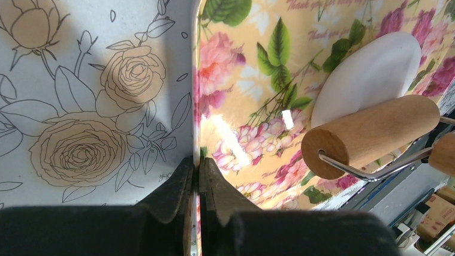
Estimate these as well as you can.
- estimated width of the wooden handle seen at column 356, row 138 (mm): 30
